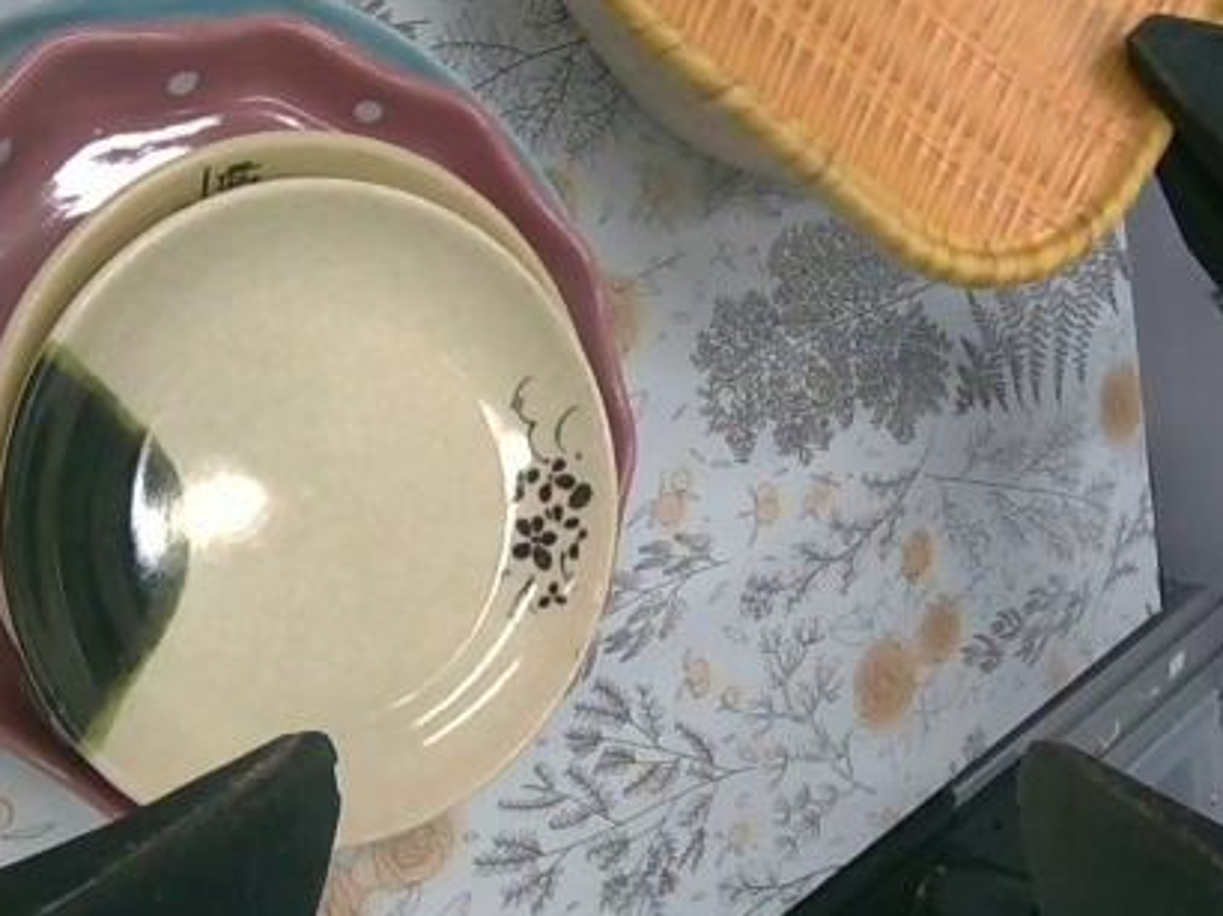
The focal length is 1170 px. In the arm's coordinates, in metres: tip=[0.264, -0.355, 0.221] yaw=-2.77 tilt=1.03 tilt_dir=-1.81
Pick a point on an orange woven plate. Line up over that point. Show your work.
Orange woven plate: at (911, 49)
Spot straight below the gripper: (209, 655)
Offset right in the image: about 0.174 m
Offset up in the image: about 0.158 m
Image right, in the arm's axes = (cos(yaw), sin(yaw)) = (cos(-2.77), sin(-2.77)) = (-0.932, -0.363)
Image up, in the arm's axes = (-sin(yaw), cos(yaw)) = (0.363, -0.932)
Move = offset right * image right + offset up * image up = 0.174 * (-0.932, -0.363) + 0.158 * (0.363, -0.932) = (-0.105, -0.210) m
New position = tip + move = (0.264, -0.355) + (-0.105, -0.210) = (0.159, -0.565) m
Distance to move = sqrt((-0.105)^2 + (-0.210)^2) = 0.235 m
Already lined up (within 0.02 m)? 0.235 >= 0.02, so no
